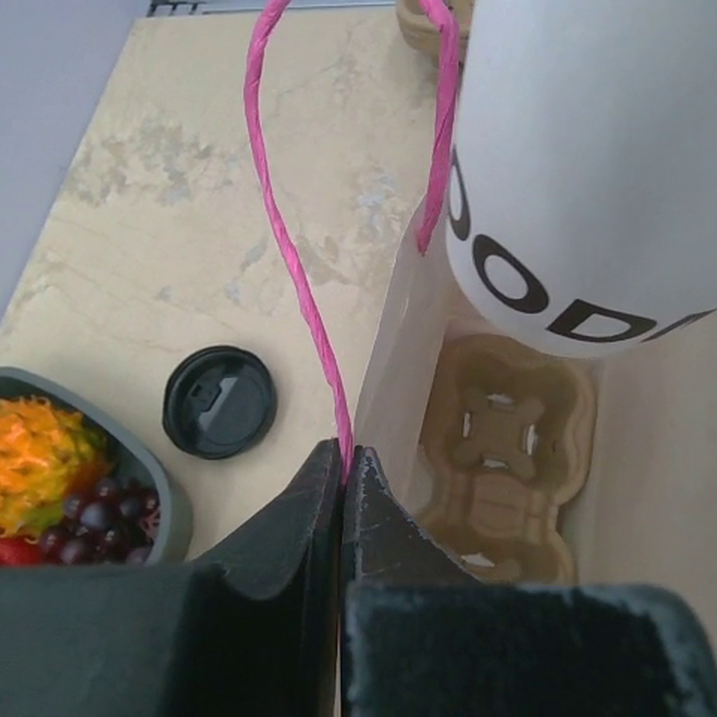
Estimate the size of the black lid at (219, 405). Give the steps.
True size ≈ 8.9 cm
Edge pixels: (219, 347), (219, 457)
Size in the image = 457 − 347 = 110 px
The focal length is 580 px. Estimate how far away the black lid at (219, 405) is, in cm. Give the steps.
Distance = focal length × true size ÷ size in the image = 580 × 8.9 ÷ 110 = 46.9 cm
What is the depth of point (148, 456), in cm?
41.6
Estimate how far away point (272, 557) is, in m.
0.079
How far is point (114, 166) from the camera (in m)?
0.609
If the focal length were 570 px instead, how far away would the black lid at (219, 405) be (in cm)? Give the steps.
Distance = focal length × true size ÷ size in the image = 570 × 8.9 ÷ 110 = 46.1 cm
